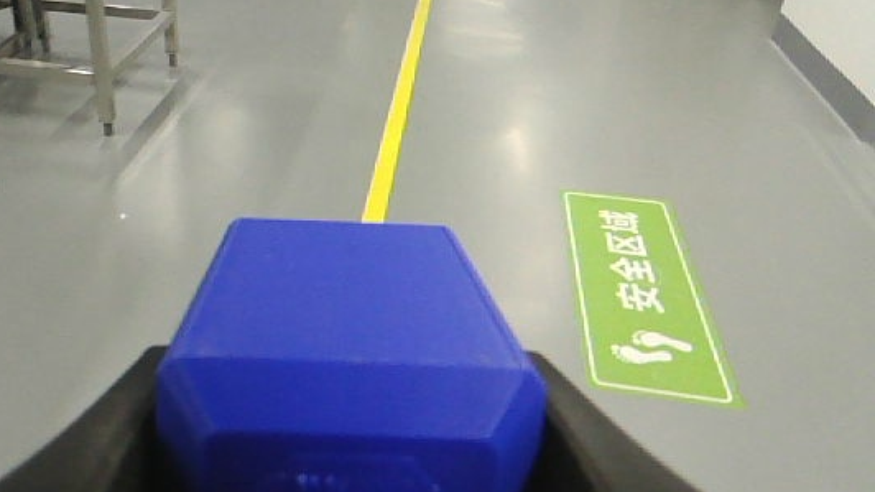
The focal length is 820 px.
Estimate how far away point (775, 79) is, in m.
2.996
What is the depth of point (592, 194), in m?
2.213
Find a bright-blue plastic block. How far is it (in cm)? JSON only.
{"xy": [346, 375], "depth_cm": 9.6}
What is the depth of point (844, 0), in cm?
281.8
